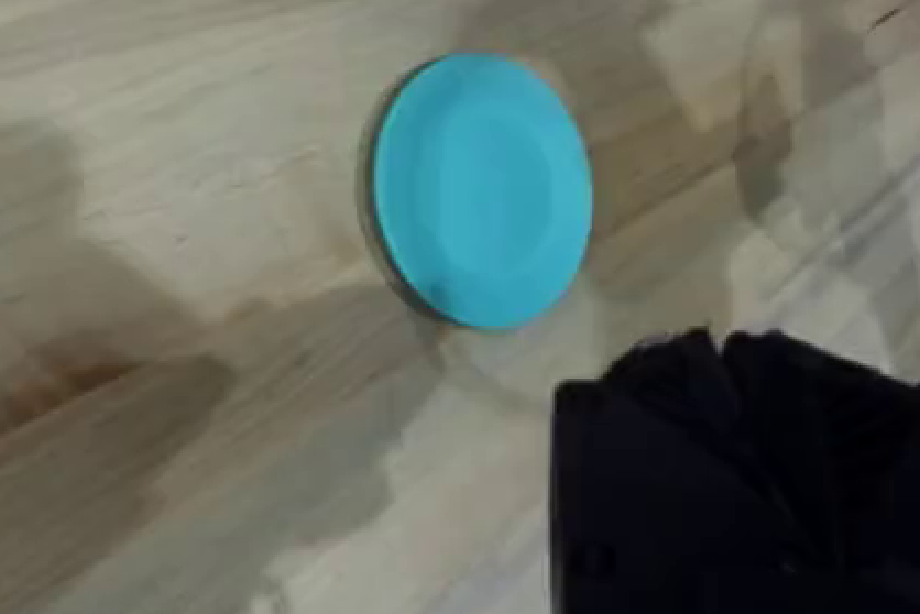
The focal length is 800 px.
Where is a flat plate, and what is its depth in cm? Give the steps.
Pixel: (483, 192)
Opposite edges: (475, 53), (475, 329)
Apparent size = 329 - 53 = 276 px
True size ≈ 11.4 cm
Depth = focal length × true size / apparent size = 800 × 11.4 / 276 = 33.0 cm
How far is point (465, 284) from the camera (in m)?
0.327
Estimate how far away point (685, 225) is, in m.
0.436
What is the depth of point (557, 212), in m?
0.363
